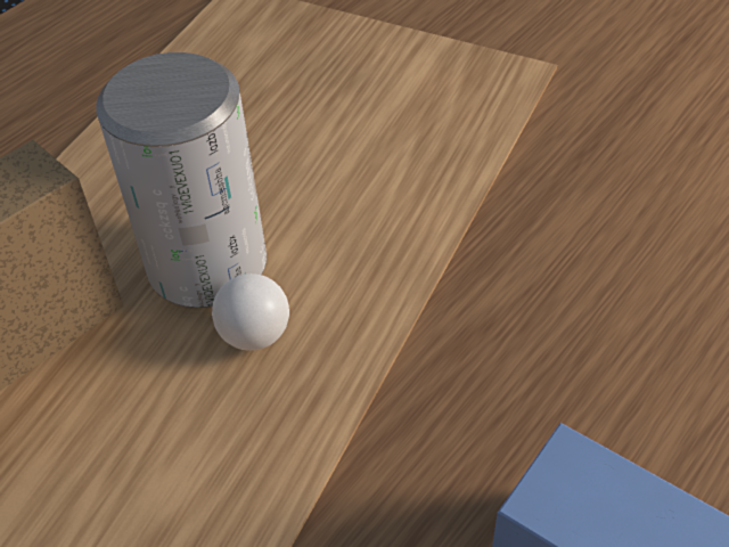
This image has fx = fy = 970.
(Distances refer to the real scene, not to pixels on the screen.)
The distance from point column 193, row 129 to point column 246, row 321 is 9.9 centimeters.
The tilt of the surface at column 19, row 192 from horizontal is 0 deg.
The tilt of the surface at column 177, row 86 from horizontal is 0 deg.
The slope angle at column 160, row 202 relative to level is 90 deg.
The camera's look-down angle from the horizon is 49 deg.
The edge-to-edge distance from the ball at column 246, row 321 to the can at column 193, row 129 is 0.5 centimeters.
